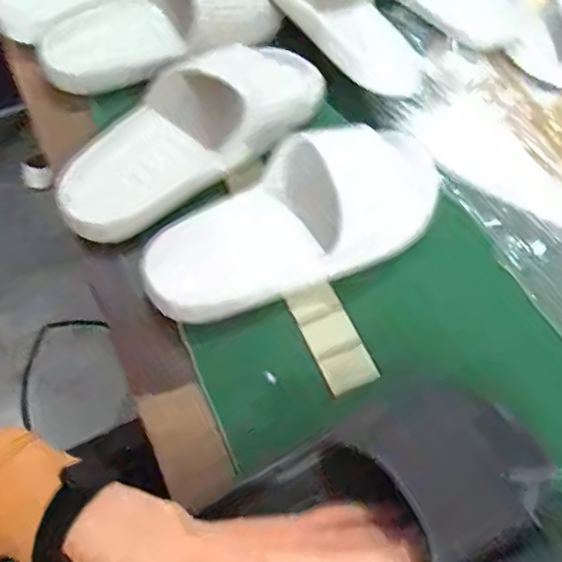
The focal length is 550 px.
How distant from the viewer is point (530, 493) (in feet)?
1.17

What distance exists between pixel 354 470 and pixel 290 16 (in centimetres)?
43.2

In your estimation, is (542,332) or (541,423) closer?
(541,423)

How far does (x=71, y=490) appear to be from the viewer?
0.30 metres

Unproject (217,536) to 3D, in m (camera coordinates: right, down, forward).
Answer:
(-0.036, 0.143, 0.306)

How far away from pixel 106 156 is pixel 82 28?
0.539ft

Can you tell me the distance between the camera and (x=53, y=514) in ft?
0.96

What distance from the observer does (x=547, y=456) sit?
1.225 feet

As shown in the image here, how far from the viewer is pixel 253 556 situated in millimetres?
298

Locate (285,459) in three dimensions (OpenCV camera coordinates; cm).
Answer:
(0.3, 11.7, 36.0)

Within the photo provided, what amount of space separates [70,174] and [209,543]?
0.30m

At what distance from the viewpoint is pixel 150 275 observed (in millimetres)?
401

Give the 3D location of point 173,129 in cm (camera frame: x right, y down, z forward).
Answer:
(-9.6, -13.4, 48.2)

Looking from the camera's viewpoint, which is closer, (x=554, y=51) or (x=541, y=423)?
(x=541, y=423)

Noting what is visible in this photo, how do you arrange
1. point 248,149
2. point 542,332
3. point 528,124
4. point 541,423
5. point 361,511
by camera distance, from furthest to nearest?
point 528,124 → point 248,149 → point 542,332 → point 541,423 → point 361,511

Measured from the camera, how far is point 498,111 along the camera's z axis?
1.758 ft

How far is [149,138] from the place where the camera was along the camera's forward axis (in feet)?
1.54

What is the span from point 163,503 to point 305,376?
0.464 ft

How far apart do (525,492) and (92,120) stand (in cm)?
48.5

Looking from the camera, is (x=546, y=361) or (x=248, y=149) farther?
(x=248, y=149)

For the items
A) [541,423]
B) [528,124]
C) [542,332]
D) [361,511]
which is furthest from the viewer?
[528,124]

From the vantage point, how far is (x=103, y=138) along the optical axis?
46.0 cm

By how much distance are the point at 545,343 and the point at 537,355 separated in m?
0.01
